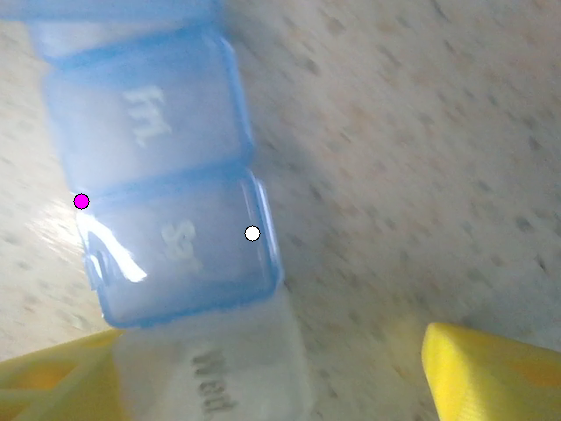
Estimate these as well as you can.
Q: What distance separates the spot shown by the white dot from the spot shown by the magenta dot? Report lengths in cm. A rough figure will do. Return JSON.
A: {"estimate_cm": 5}
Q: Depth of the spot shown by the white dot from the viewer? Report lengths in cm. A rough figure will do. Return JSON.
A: {"estimate_cm": 8}
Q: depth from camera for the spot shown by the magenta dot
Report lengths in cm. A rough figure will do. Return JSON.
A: {"estimate_cm": 9}
